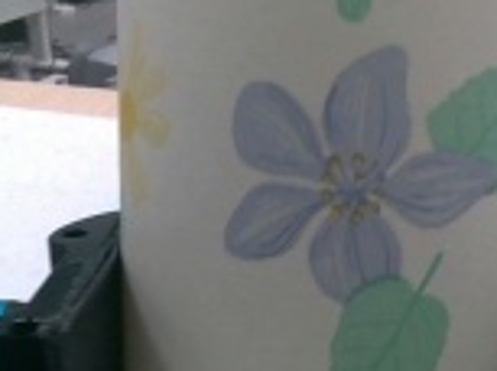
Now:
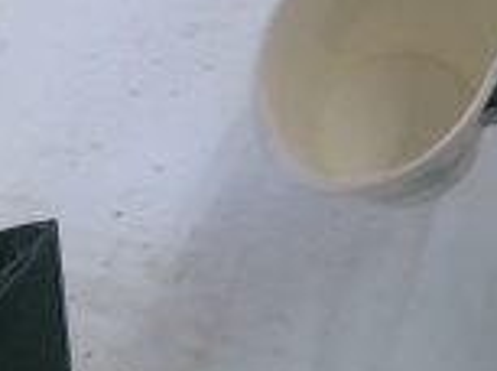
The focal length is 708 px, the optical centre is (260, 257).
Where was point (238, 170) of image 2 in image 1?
out of view
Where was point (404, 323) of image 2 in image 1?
out of view
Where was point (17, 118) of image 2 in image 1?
out of view
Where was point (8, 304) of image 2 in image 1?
on the gripper
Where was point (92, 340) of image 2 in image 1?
out of view
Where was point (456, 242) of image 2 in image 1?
out of view
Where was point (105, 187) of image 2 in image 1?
out of view
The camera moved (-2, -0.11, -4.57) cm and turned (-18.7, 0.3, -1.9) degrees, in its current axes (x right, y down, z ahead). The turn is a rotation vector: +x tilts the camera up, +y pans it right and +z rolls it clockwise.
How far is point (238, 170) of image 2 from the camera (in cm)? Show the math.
In image 1: out of view, so can't triangulate
Depth ≈ 31.9 cm
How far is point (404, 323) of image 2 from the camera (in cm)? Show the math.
In image 1: out of view, so can't triangulate
Depth ≈ 26.9 cm
